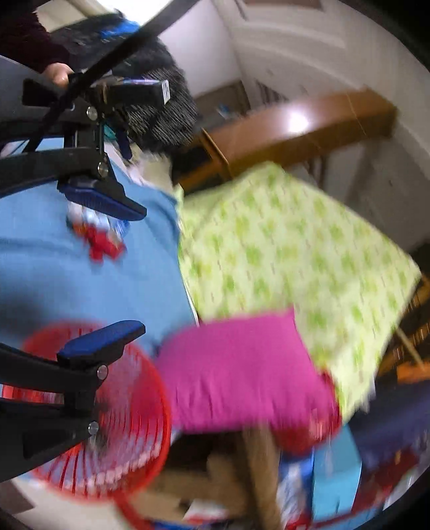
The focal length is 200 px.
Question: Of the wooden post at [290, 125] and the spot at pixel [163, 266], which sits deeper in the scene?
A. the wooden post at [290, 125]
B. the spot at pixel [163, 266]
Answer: A.

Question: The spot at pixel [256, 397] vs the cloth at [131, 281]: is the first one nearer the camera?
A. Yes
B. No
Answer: A.

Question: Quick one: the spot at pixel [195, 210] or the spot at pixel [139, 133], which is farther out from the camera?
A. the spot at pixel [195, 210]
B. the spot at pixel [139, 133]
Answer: A.

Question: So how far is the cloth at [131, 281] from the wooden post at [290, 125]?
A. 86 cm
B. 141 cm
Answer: B.

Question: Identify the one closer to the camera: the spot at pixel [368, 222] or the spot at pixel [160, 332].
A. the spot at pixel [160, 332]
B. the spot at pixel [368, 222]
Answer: A.

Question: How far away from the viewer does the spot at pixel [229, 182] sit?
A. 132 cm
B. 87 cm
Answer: A.

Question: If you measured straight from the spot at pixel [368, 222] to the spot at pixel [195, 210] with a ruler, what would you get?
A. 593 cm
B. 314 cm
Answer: B.

